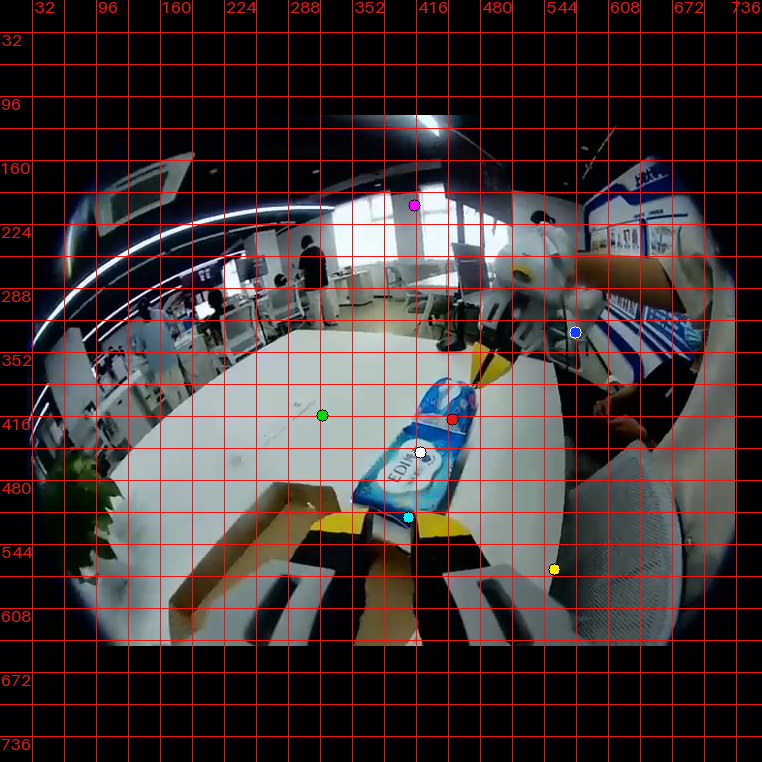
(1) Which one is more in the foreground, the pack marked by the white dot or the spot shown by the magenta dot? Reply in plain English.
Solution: The nearer one is the pack marked by the white dot.
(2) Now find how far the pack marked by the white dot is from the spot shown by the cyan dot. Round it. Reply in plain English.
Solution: ~11 centimeters
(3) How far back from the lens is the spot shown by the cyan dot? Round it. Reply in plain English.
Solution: Depth: 27 centimeters.
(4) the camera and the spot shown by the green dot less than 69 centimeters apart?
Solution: Yes.
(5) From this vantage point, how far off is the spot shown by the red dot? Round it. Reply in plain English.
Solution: About 39 centimeters.
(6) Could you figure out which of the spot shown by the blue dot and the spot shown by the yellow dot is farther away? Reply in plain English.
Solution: The spot shown by the blue dot, I'd say.
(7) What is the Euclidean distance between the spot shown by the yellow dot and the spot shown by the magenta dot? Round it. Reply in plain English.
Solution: I'd say 493 centimeters.
